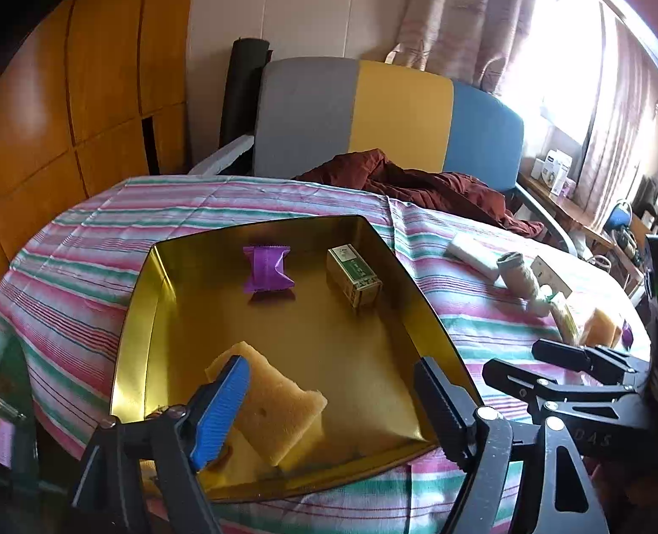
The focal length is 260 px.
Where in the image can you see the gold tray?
(136, 329)

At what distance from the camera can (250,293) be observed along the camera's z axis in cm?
29.0

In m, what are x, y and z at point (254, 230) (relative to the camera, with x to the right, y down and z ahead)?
(-0.091, -0.046, 0.310)

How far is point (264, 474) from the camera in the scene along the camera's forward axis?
5.86 inches

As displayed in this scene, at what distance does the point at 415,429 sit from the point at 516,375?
113 millimetres

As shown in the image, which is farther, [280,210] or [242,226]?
[280,210]

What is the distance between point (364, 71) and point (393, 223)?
2.533ft

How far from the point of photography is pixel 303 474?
0.500 ft

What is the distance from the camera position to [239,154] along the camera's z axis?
0.836m

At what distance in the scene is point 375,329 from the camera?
26.5cm

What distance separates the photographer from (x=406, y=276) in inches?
9.98

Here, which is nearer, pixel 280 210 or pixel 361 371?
pixel 361 371

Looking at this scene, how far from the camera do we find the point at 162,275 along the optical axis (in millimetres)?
286

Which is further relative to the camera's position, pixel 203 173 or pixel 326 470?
pixel 203 173

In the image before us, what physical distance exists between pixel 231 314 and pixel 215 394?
194 mm

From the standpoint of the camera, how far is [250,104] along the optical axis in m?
0.916

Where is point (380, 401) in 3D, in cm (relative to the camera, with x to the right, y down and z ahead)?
(4.6, 11.9, 20.5)

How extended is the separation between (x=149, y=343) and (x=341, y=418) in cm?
20.9
